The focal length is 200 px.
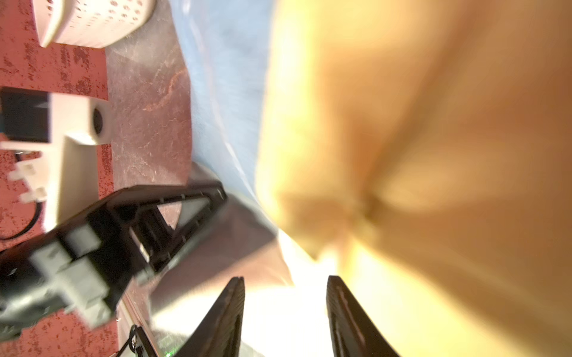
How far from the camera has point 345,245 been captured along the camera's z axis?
0.411 ft

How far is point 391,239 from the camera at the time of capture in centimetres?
10.8

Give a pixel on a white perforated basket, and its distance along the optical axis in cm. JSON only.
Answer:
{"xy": [92, 22], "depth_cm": 24.3}

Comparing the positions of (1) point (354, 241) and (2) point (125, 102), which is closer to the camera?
(1) point (354, 241)

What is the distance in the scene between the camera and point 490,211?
3.31 inches

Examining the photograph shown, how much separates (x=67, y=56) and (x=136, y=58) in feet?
0.872

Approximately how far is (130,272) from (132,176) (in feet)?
0.951

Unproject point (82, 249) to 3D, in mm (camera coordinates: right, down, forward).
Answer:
(-129, 44, 129)

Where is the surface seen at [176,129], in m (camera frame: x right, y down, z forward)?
(-0.135, -0.055, 0.255)

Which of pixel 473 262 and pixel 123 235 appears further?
pixel 123 235

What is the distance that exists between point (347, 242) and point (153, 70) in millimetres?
324

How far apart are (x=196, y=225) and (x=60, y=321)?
0.675m

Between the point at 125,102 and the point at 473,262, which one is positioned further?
the point at 125,102

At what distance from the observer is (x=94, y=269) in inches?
5.17

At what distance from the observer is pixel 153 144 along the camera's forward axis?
12.02 inches

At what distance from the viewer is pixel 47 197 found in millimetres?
138

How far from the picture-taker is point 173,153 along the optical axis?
266 millimetres

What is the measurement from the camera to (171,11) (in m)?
0.233
